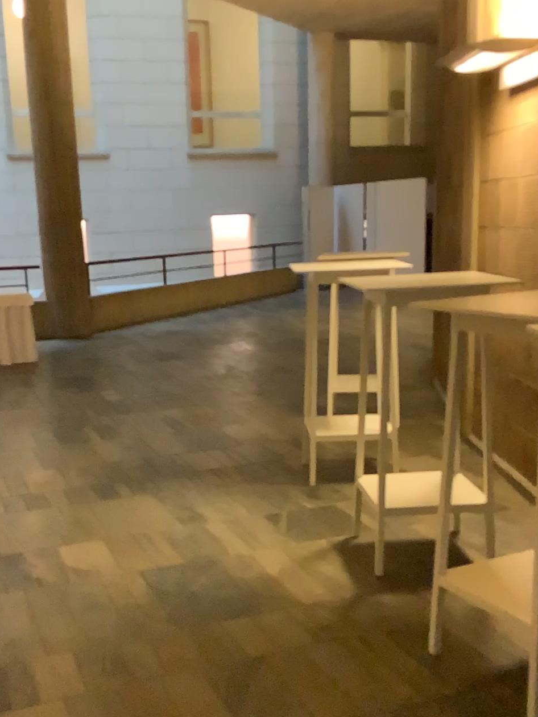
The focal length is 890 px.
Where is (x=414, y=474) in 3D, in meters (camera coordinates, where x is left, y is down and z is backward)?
(-0.65, 0.52, -4.00)

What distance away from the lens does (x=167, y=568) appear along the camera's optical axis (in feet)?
12.2

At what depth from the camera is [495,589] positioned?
9.16ft

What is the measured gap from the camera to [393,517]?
377 cm

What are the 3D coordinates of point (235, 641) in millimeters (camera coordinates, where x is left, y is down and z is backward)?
(117, 991, -3073)

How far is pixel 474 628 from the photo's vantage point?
2865mm

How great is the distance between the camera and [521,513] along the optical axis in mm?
3839

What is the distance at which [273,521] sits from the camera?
4.26 metres

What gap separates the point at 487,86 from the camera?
16.9ft

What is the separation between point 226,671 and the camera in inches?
113

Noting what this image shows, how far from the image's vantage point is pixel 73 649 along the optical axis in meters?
3.02
